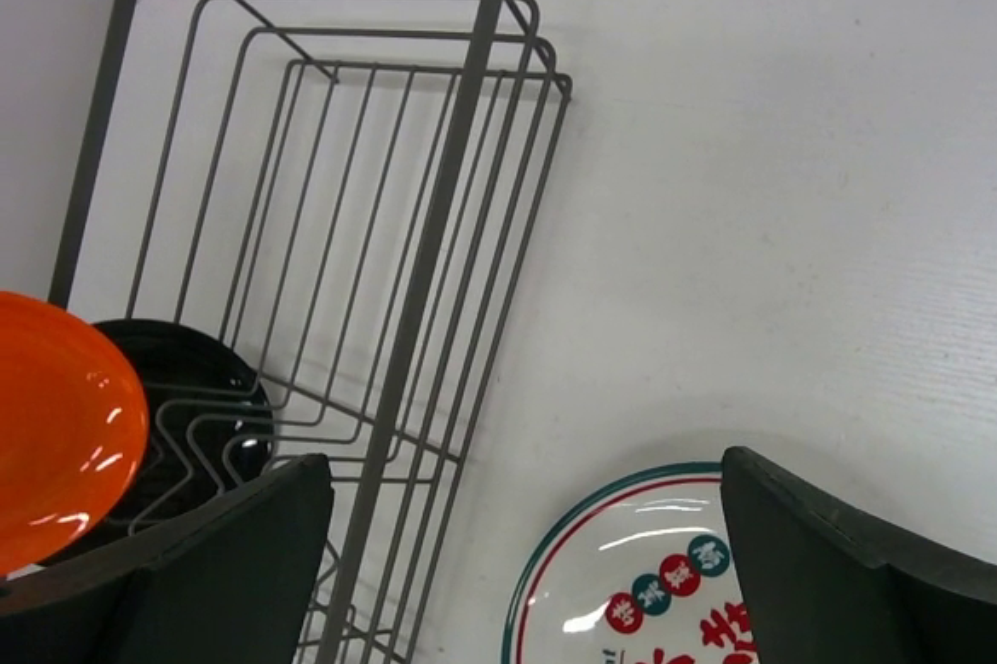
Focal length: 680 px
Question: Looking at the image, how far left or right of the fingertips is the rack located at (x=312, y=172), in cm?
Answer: 14.3 cm to the left.

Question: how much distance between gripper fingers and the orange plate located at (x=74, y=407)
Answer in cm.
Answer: 28.6 cm.

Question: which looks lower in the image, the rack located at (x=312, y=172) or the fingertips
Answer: The fingertips.

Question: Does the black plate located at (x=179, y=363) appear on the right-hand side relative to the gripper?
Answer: No.

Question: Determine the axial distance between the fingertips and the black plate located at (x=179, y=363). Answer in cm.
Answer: 16.8 cm.

